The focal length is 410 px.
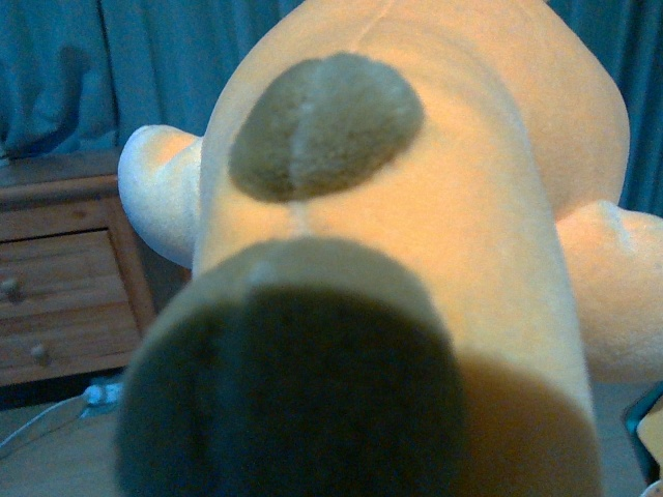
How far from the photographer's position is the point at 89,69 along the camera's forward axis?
2.934 ft

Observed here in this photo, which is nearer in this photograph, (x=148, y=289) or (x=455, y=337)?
(x=455, y=337)

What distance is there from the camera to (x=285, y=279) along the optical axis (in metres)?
0.07

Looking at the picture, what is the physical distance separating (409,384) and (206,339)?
0.04 metres

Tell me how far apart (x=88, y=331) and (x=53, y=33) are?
641 mm

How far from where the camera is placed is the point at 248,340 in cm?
7.0

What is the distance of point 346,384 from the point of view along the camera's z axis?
0.07 metres

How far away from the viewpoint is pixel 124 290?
0.85 m

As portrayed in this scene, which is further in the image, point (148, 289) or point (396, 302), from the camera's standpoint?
point (148, 289)

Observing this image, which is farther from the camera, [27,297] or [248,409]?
[27,297]

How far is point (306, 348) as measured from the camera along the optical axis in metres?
0.07

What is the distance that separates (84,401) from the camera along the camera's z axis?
3.089 feet

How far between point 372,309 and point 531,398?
35 mm

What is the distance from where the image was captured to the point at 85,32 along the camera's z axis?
87.8cm

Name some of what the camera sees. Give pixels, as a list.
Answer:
- plush toy (436, 206)

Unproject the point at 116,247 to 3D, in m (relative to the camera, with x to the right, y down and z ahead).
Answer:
(-0.426, -0.011, 0.813)

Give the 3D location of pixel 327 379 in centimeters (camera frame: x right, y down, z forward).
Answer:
(-0.1, 2.0, 6.7)

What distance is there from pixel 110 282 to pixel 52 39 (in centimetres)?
53.7
